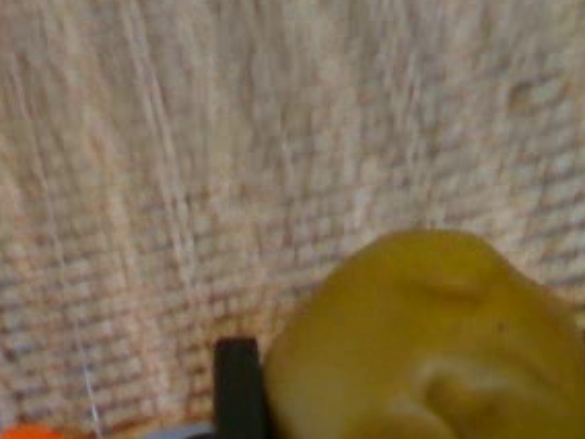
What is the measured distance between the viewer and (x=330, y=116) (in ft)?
0.959

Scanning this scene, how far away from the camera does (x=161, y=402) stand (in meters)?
0.302

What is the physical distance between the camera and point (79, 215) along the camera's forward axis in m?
0.309

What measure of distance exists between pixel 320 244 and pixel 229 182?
0.027 meters

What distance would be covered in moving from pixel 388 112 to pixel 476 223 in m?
0.032

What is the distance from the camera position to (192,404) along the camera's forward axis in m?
0.298

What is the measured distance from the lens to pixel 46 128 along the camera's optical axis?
1.021ft

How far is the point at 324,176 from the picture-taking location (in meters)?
0.293

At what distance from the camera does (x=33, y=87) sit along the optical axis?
312mm

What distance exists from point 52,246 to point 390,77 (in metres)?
0.094

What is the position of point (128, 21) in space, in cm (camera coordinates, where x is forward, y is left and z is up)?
(30.6, 4.0, 4.9)

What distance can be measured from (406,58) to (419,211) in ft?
0.115

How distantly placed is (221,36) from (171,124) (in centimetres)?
2.5

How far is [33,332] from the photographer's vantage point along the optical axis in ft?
1.019

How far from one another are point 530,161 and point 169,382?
0.099 m

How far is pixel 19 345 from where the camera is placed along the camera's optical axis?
0.311 m

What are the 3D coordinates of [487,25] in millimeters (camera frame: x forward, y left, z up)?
(283, -43, 43)

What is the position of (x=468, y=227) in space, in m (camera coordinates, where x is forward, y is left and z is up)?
(0.282, -0.039, -0.002)
